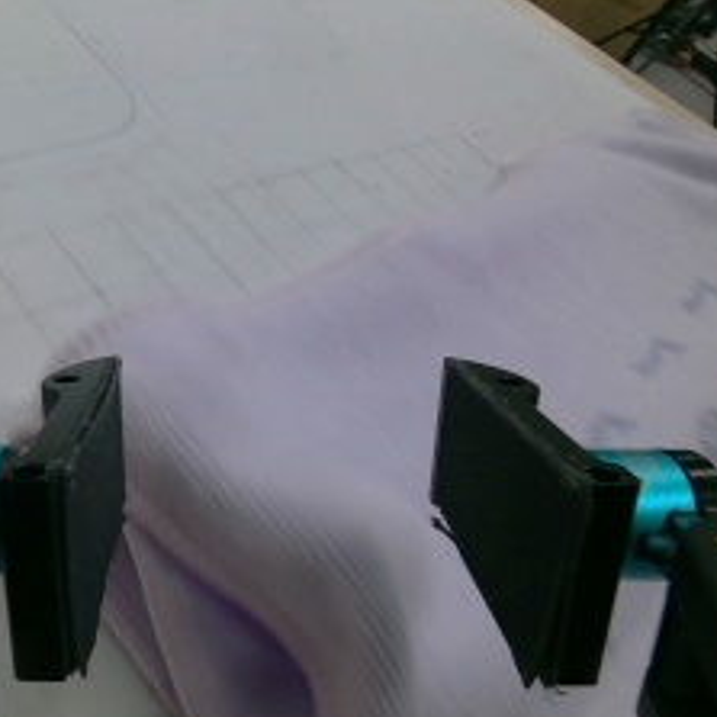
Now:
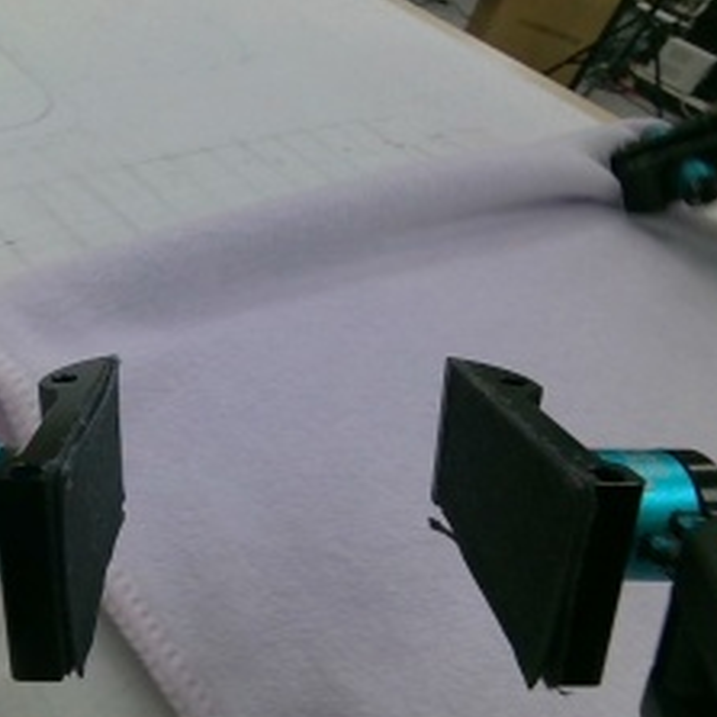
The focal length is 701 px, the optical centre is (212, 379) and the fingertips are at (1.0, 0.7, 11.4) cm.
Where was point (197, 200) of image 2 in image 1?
[296, 239]
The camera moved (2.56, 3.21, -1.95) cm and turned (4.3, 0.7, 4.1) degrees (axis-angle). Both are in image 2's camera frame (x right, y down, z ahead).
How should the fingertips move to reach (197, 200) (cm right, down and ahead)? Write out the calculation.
Match in image 1: (296, 239)
Lens distortion: small
Corrected for the turn = (296, 239) rotated by (-4.3, -0.7, -4.1) degrees = (278, 288)
Shift in y = 288 − 200 = 88 px
Pixels from centre = 288 − 379 = -91 px
Depth = (focal length × move down − pixels from centre × move ahead) ÷ shift = (701 × 3.21 − (-91) × (-1.95)) ÷ 88 = (2250.21 − 177.45) ÷ 88 = 2072.76 ÷ 88 = 23.6 cm
Right of the camera = (x − centre x) × depth ÷ focal length = (197 − 212) × 23.6 ÷ 701 = -0.5 cm
Down from the camera = (y − centre y) × depth ÷ focal length = (200 − 379) × 23.6 ÷ 701 = -6.0 cm
Offset = (right, down, depth) − fingertips = (-0.5, -6.0, 23.6) − (1.0, 0.7, 11.4) = (-1.5, -6.7, 12.2) cm
Is that point where the fingertips would close? no
